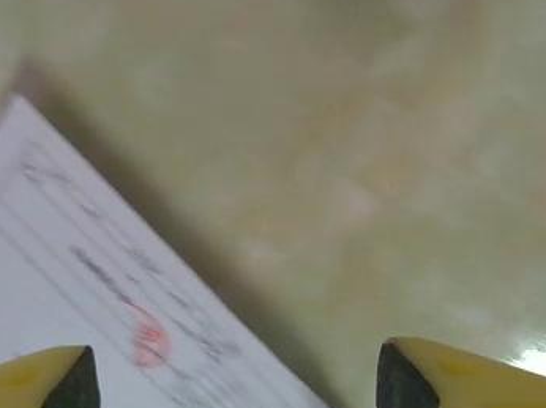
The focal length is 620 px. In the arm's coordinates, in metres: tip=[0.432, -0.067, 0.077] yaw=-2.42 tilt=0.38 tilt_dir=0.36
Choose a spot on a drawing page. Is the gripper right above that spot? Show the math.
Drawing page: at (35, 262)
Where the gripper would land: (328, 202)
Gap right in the picture ≈ -0.089 m
Gap up in the picture ≈ -0.031 m
Picture right, in the arm's axes = (cos(yaw), sin(yaw)) = (cos(-2.42), sin(-2.42)) = (-0.751, -0.661)
Picture up, in the arm's axes = (-sin(yaw), cos(yaw)) = (0.661, -0.751)
Move = gap right × picture right + gap up × picture up = -0.089 × (-0.751, -0.661) + (-0.031) × (0.661, -0.751) = (0.046, 0.082) m
Goal = tip + move = (0.432, -0.067) + (0.046, 0.082) = (0.478, 0.015) m
Length of the move = √(0.046² + 0.082²) = 0.094 m
Lined up (within 0.02 m)? 0.094 ≥ 0.02, so no
